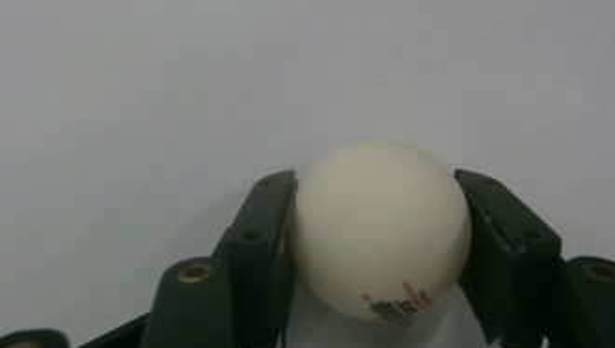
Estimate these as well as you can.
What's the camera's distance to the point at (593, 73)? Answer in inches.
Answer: Around 5.8 inches.
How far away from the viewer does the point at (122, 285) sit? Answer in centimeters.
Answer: I'd say 10.5 centimeters.
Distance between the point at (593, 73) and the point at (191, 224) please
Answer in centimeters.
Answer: 15.4 centimeters or so.
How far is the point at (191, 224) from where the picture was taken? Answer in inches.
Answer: Roughly 4.5 inches from the viewpoint.
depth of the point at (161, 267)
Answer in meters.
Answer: Roughly 0.107 meters from the viewpoint.
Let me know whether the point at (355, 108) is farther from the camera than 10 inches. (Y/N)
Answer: N
